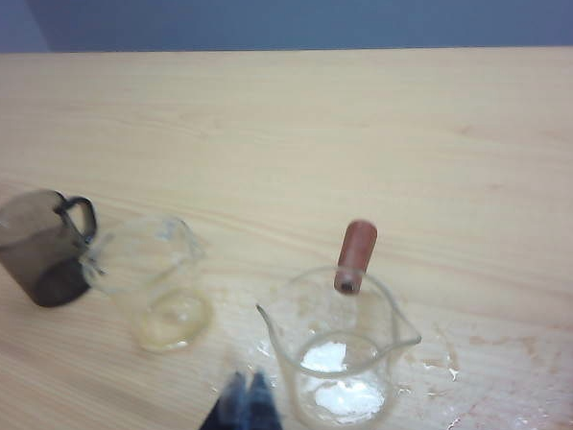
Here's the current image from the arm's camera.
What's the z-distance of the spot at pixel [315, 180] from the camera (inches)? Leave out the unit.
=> 14.6
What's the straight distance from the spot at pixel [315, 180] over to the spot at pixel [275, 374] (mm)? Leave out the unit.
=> 175
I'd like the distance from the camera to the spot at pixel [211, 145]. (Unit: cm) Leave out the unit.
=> 44.4
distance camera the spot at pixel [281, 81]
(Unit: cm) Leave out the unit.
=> 53.4
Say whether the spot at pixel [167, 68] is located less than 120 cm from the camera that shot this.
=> Yes.
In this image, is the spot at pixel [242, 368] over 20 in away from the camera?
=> No.
